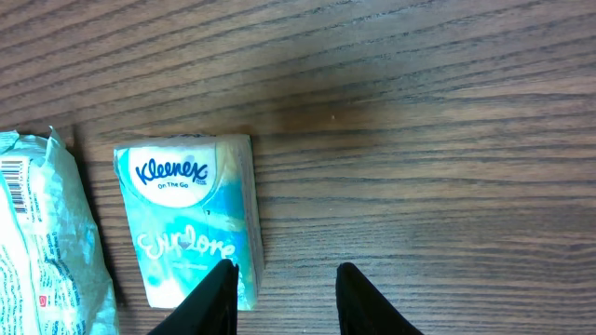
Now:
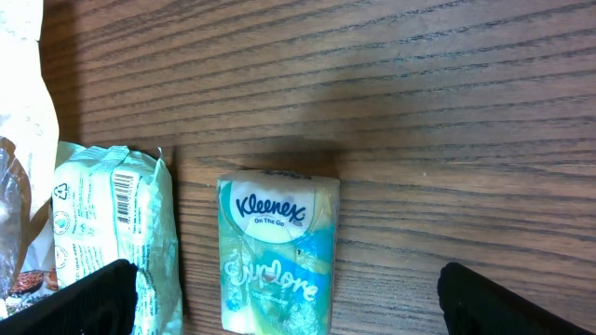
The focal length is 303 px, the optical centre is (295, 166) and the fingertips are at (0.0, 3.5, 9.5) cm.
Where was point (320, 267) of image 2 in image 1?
[232, 225]
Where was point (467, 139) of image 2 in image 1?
[369, 75]
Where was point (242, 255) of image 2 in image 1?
[153, 225]
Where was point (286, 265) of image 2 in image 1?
[199, 229]
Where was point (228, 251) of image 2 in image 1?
[138, 224]
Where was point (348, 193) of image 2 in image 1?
[261, 148]
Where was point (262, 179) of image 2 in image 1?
[161, 142]
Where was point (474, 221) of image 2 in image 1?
[387, 159]
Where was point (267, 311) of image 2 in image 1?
[190, 280]
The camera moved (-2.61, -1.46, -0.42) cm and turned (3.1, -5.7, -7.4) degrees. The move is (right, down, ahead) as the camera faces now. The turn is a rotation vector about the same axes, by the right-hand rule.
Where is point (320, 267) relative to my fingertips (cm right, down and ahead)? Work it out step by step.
Match in image 1: (232, 225)
Lens distortion: small
Without the rotation = (232, 225) rotated by (-3.1, 5.7, 7.4) degrees = (254, 234)
Parallax in x = 254 - 320 = -66 px
Pixels from centre = 254 - 295 = -41 px
Depth = (focal length * move right - pixels from centre * move ahead) / parallax = (303 * (-2.61) - (-41) * (-0.42)) / (-66) = (-790.83 - 17.22) / (-66) = -808.05 / (-66) = 12.2 cm
Right of the camera = (x - centre x) * depth / focal length = (320 - 295) * 12.2 / 303 = 1.0 cm
Down from the camera = (y - centre y) * depth / focal length = (267 - 166) * 12.2 / 303 = 4.1 cm
From the fingertips = (right, down, depth) - fingertips = (1.0, 4.1, 12.2) - (0.0, 3.5, 9.5) = (1.0, 0.6, 2.7) cm
Would the fingertips close on that exact spot? no
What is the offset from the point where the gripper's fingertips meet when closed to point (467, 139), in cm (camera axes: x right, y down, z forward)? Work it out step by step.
Match in image 1: (369, 75)
Lens distortion: small
Without the rotation = (369, 75) rotated by (-3.1, 5.7, 7.4) degrees = (411, 102)
Parallax in x = 411 - 467 = -56 px
Pixels from centre = 411 - 295 = 116 px
Depth = (focal length * move right - pixels from centre * move ahead) / parallax = (303 * (-2.61) - 116 * (-0.42)) / (-56) = (-790.83 - (-48.72)) / (-56) = -742.11 / (-56) = 13.3 cm
Right of the camera = (x - centre x) * depth / focal length = (467 - 295) * 13.3 / 303 = 7.5 cm
Down from the camera = (y - centre y) * depth / focal length = (139 - 166) * 13.3 / 303 = -1.2 cm
From the fingertips = (right, down, depth) - fingertips = (7.5, -1.2, 13.3) - (0.0, 3.5, 9.5) = (7.5, -4.7, 3.8) cm
Would the fingertips close on that exact spot? no
